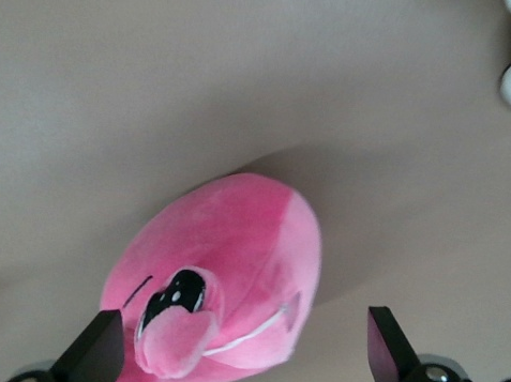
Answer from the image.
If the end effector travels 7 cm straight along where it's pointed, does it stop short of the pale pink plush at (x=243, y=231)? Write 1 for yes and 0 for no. 1
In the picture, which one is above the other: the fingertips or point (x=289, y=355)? the fingertips
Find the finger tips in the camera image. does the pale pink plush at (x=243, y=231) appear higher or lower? higher
